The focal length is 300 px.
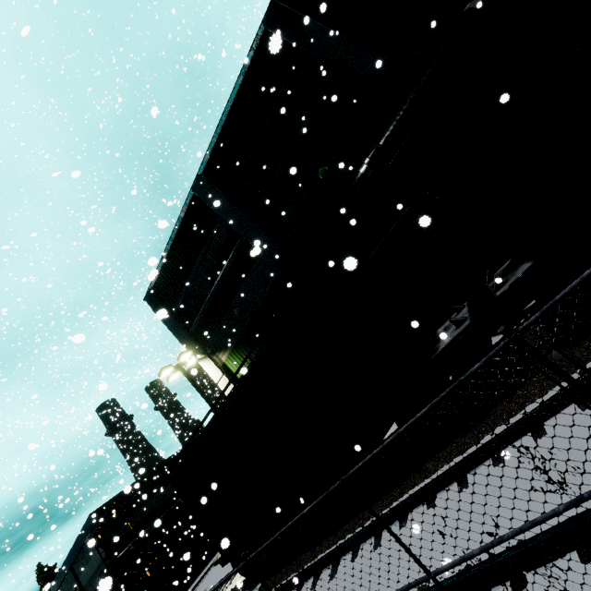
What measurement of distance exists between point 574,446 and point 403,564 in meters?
3.20

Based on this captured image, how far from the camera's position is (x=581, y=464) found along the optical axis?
137 inches

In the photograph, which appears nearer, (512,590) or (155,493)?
(512,590)

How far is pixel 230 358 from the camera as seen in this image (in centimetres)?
1656

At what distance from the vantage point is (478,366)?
220 centimetres

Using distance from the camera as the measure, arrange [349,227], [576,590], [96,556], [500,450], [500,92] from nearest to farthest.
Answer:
[576,590], [500,450], [500,92], [349,227], [96,556]

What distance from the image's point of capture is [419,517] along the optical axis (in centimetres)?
536

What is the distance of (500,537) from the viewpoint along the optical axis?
2.31m

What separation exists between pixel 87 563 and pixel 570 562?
4358cm

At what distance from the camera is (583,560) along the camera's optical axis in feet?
8.73

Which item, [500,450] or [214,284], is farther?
[214,284]

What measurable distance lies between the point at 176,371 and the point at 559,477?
17464 mm

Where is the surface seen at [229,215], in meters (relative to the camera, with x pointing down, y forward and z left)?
(-4.05, 14.99, 3.35)

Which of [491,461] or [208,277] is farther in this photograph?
[208,277]

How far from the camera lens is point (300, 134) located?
42.1 ft

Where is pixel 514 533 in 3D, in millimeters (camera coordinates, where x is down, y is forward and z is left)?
(1809, 2248, -1668)

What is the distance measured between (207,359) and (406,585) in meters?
15.7

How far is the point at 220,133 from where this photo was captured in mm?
14844

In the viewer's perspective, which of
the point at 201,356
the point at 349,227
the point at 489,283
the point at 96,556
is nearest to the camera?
the point at 489,283

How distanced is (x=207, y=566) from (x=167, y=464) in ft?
35.9

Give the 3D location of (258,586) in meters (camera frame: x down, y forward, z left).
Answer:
(9.97, 10.11, 1.28)

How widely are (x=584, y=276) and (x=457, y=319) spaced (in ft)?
17.6

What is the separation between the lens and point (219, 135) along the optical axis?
586 inches
